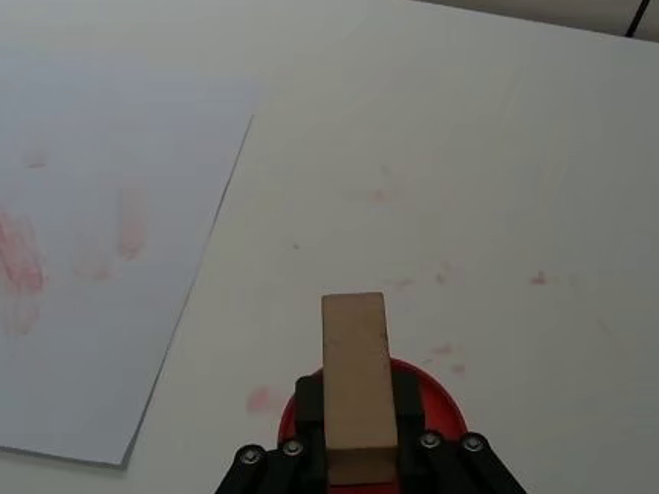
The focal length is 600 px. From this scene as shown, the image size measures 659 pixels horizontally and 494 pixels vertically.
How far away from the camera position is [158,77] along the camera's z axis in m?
0.313

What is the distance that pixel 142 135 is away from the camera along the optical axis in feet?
0.954

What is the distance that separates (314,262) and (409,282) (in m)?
0.042

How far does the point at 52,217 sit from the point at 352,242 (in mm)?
131

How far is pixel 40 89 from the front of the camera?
300mm

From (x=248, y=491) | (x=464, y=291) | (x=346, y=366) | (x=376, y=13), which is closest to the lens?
(x=248, y=491)

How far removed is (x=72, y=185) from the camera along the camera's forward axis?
0.272m

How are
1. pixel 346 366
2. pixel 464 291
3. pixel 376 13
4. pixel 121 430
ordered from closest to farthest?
pixel 346 366
pixel 121 430
pixel 464 291
pixel 376 13

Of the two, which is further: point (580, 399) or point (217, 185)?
point (217, 185)

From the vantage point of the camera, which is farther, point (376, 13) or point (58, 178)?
point (376, 13)

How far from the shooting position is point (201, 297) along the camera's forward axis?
0.826 feet

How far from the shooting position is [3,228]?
0.847 feet

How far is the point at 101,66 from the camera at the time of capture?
0.313m

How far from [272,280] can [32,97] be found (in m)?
0.156

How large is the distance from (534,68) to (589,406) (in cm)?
19.5

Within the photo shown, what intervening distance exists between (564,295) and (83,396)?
0.204m

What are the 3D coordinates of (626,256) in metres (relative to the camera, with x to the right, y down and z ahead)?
(0.141, 0.004, 0.280)

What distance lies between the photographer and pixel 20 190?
26.8 centimetres

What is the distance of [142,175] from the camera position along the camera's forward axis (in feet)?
0.914

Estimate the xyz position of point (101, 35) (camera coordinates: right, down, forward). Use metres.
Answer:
(-0.124, -0.115, 0.327)

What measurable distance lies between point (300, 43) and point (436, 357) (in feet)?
0.634

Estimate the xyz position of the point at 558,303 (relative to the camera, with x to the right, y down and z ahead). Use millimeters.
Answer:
(102, 25, 265)

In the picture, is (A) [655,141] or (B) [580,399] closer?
(B) [580,399]
